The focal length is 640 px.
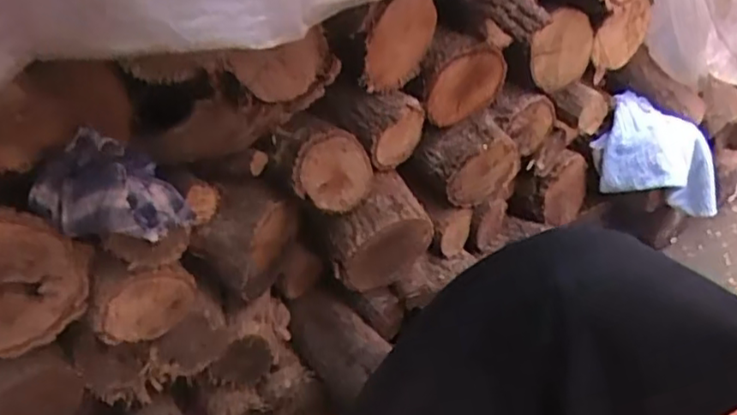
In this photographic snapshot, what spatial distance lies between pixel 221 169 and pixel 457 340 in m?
0.309

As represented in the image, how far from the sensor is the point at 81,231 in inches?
19.80

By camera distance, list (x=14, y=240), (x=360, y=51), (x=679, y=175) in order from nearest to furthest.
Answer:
(x=14, y=240) < (x=360, y=51) < (x=679, y=175)

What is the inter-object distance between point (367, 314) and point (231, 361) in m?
0.157

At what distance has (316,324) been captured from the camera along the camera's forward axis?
2.353ft

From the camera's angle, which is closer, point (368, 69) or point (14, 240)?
point (14, 240)

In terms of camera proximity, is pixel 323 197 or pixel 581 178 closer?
pixel 323 197

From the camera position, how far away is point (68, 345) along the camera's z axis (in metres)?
0.601

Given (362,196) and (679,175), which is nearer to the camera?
(362,196)

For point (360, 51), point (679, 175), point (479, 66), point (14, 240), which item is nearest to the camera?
point (14, 240)

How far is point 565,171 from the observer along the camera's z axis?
0.848m

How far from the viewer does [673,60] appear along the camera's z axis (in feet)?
2.860

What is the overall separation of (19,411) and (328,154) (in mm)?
347

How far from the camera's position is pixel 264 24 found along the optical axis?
0.342 meters

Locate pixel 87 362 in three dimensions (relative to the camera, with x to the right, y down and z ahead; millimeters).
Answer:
(-268, 148, 612)

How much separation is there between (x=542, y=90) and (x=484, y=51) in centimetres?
10.3

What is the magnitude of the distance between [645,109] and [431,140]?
0.325m

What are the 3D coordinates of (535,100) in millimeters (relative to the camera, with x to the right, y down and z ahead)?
(193, -124, 744)

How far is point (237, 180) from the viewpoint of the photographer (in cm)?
65.6

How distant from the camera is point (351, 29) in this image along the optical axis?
1.931 ft

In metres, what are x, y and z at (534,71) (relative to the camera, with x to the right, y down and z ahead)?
(0.186, -0.153, 0.721)

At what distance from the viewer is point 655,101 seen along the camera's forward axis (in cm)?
88.9

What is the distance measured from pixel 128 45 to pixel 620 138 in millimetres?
671
